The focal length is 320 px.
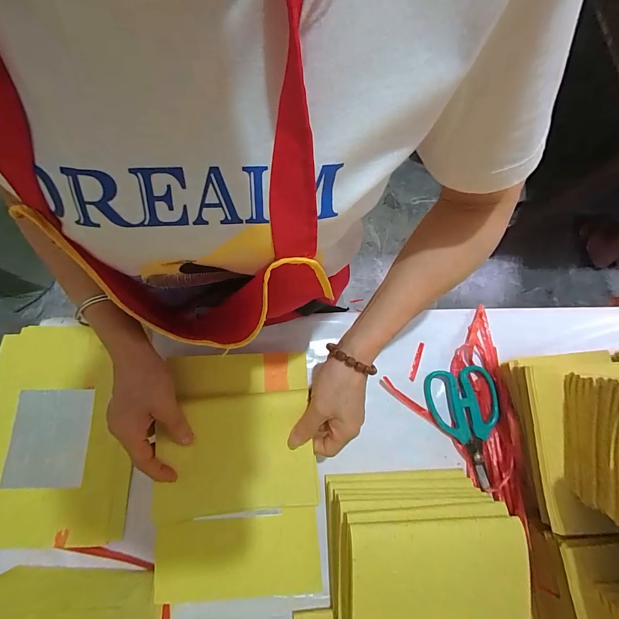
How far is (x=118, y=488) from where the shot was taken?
0.35 meters

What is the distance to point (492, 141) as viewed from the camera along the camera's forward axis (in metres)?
0.20

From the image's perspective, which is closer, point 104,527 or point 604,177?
point 104,527

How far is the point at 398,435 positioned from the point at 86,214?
0.42 metres

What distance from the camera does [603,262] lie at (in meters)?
1.52

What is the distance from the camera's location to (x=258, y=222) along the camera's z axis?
0.17m

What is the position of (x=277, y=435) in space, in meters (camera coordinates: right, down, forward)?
(-0.036, 0.132, 0.337)

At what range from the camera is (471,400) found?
405 millimetres

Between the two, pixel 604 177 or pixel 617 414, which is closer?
pixel 617 414

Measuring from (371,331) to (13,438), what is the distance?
0.42 m

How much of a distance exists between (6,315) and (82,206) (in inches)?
62.31

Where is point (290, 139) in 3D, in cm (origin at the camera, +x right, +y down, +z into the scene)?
(-1.0, -7.8, 14.7)

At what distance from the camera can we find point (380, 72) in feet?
0.49

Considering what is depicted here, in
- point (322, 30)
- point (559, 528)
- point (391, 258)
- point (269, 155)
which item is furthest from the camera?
point (391, 258)

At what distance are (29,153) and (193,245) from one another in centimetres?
8.4

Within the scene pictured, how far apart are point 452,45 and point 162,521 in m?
0.42

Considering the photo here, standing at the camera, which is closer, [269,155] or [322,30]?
[322,30]

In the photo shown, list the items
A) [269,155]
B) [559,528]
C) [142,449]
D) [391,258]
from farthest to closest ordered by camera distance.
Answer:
[391,258], [559,528], [142,449], [269,155]

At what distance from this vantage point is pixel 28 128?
137 mm

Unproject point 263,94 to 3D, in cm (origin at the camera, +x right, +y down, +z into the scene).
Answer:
(-2.2, -9.7, 14.3)

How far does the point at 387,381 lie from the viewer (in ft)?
1.31

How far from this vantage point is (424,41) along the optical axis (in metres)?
0.15

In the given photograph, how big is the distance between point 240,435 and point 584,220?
184.9cm
